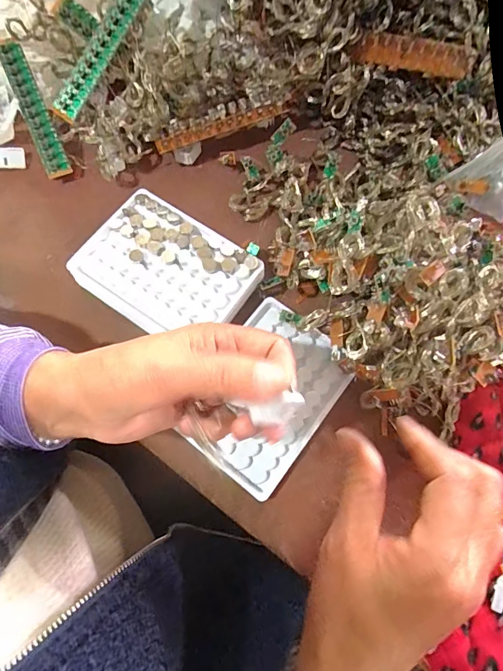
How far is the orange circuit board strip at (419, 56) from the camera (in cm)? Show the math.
Endpoints: (357, 44), (471, 65)
True size: about 10.3 cm
Size in the image = sqrt((471 - 357)^2 + (65 - 44)^2) = 116 px
Focal length: about 390 px
Depth = focal length * true size / size in the image = 390 * 10.3 / 116 = 34.6 cm
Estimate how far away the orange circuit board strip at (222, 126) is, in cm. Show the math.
Endpoints: (155, 146), (289, 108)
True size: about 12.8 cm
Size in the image = sqrt((289 - 155)^2 + (146 - 108)^2) = 139 px
Depth = focal length * true size / size in the image = 390 * 12.8 / 139 = 35.9 cm
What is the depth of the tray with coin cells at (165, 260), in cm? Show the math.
Endpoints: (101, 225), (234, 316)
True size: about 13.4 cm
Size in the image = sqrt((234 - 101)^2 + (316 - 225)^2) = 161 px
Depth = focal length * true size / size in the image = 390 * 13.4 / 161 = 32.5 cm
